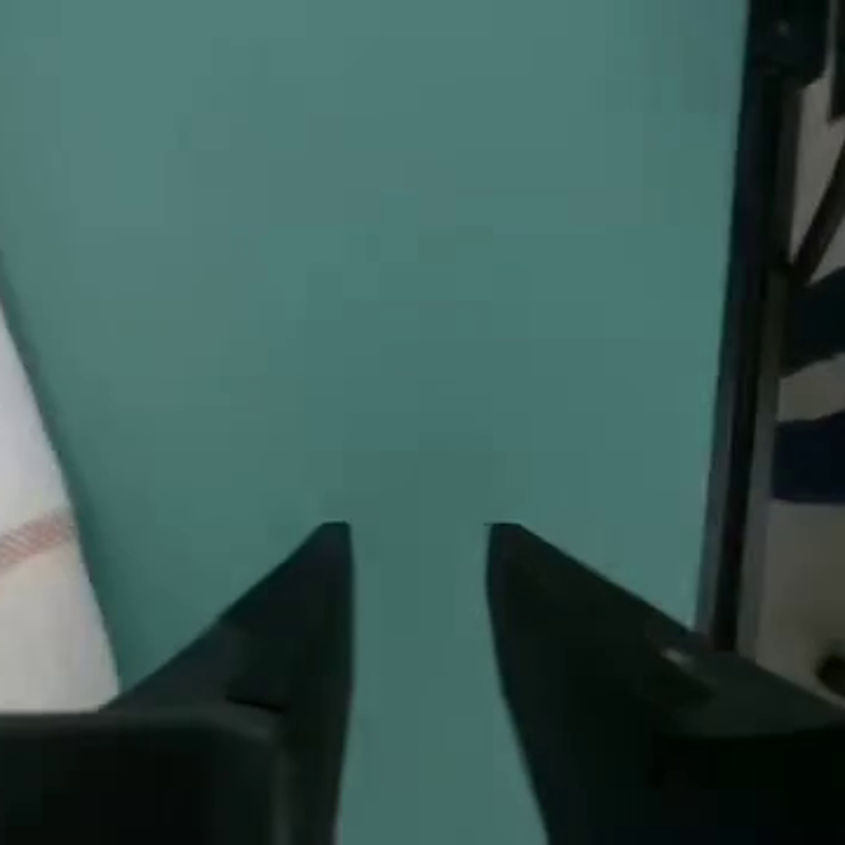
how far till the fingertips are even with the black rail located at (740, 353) 7.0 centimeters
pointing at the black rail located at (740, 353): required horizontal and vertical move 7.8 centimeters to the right; 1.4 centimeters up
